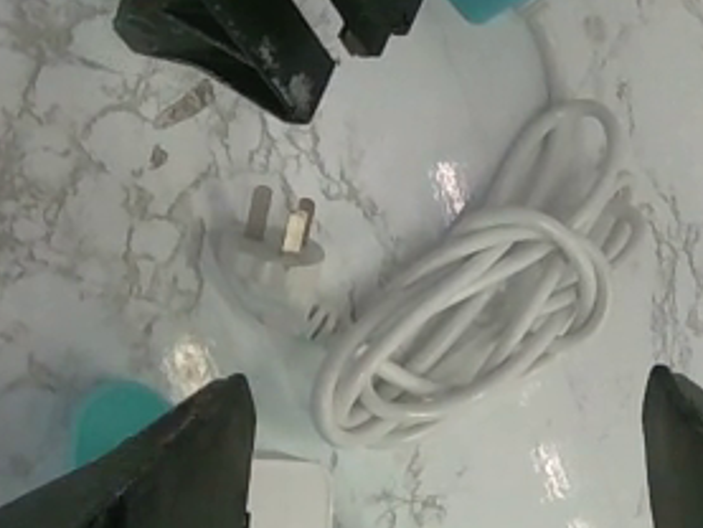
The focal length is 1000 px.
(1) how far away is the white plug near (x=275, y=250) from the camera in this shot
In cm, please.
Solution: about 34.2 cm
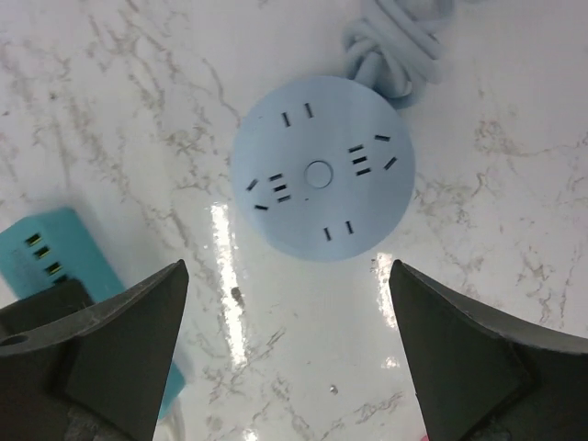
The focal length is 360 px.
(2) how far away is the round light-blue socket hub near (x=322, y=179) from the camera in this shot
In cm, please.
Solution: about 19.3 cm
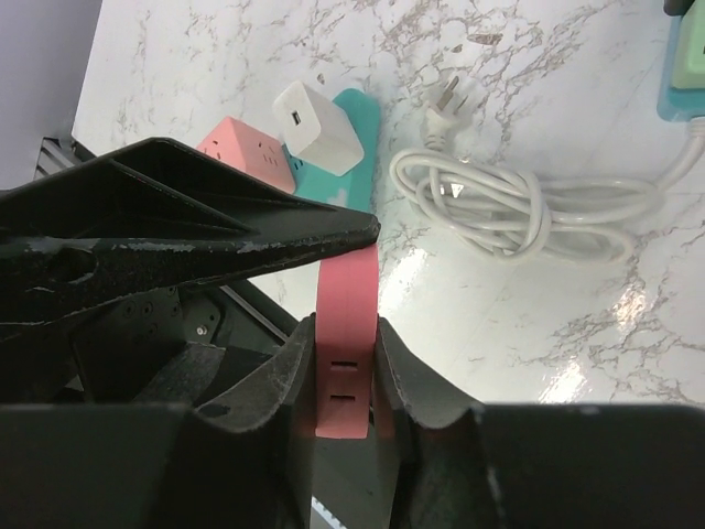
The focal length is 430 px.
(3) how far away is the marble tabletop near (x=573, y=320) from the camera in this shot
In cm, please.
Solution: about 31.9 cm
